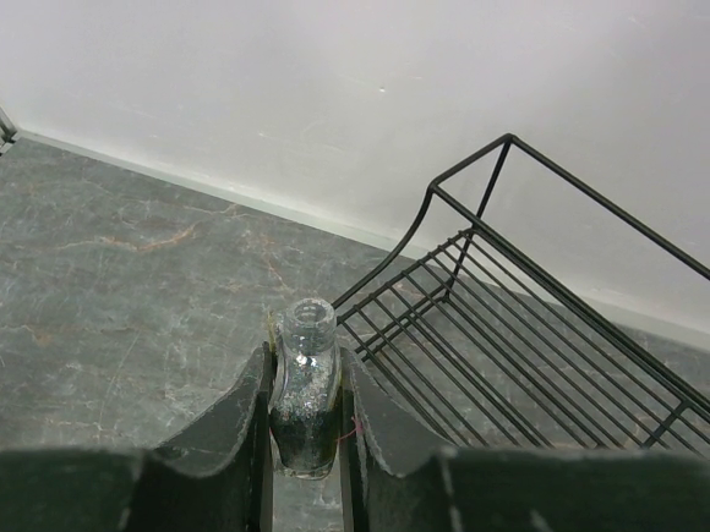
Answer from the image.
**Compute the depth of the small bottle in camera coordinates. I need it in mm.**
Estimated at 118 millimetres.

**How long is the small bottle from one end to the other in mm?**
Probably 45 millimetres.

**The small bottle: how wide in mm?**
roughly 16 millimetres

